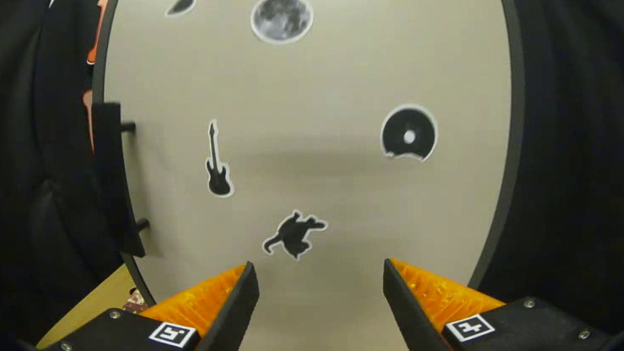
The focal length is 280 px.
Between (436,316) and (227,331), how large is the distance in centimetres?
8.8

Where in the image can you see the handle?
(110, 179)

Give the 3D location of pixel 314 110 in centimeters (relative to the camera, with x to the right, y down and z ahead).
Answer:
(0.2, -5.5, 19.6)

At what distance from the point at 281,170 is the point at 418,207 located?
0.414ft

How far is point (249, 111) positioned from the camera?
0.641 ft

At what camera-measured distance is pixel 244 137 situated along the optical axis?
0.661 feet

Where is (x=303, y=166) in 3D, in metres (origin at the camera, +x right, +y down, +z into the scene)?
(-0.006, -0.008, 0.210)

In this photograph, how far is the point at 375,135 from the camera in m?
0.204

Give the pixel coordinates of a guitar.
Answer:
[214,168]

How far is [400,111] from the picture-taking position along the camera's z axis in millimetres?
199

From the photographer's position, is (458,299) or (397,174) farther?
(397,174)

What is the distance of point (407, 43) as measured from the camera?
18.1cm

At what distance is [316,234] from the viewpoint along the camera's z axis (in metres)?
0.230

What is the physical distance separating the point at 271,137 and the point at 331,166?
5.3cm

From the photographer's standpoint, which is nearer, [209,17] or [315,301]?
[209,17]

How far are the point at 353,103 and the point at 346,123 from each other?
1.8cm

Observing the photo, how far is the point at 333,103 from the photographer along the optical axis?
0.195m

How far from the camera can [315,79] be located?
18.9 cm

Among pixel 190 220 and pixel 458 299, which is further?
pixel 190 220

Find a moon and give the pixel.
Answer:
[282,18]
